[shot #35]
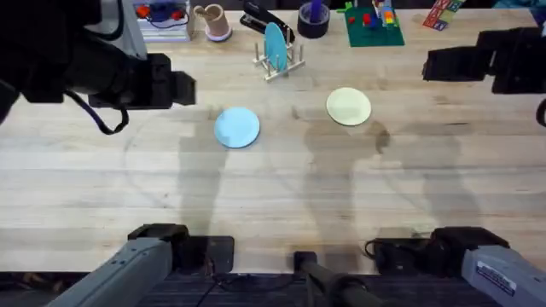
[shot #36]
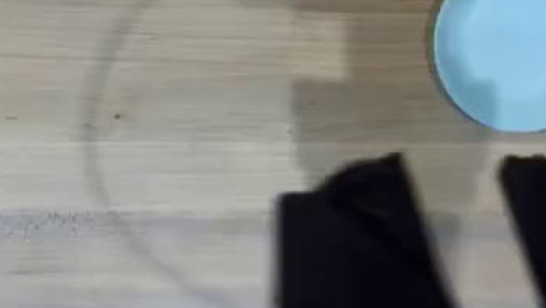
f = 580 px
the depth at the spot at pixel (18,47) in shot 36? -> 376 millimetres
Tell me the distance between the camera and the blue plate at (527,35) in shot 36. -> 349 millimetres
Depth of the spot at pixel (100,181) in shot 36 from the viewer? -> 392 millimetres
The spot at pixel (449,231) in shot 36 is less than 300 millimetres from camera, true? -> No
